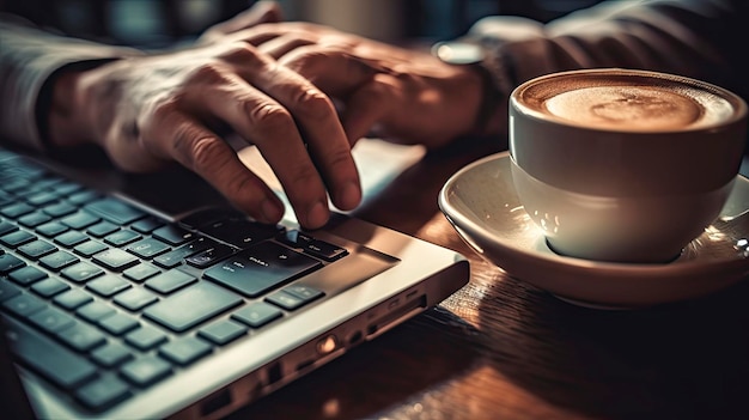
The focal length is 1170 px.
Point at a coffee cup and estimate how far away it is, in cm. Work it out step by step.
Location: (623, 159)
Edges: (511, 164), (741, 159)
Size in pixels = √((741 − 511)² + (164 − 159)²) = 230 px
Physical size ≈ 8.5 cm
Depth = focal length × physical size / size in pixels = 1170 × 8.5 / 230 = 43.2 cm
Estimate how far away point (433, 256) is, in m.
0.462
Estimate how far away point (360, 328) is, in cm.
42.5
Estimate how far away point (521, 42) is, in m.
0.665
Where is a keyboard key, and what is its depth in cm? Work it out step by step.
Location: (261, 269)
Edges: (206, 278), (318, 261)
Size in pixels = √((318 − 206)² + (278 − 261)²) = 113 px
Physical size ≈ 4.4 cm
Depth = focal length × physical size / size in pixels = 1170 × 4.4 / 113 = 45.6 cm
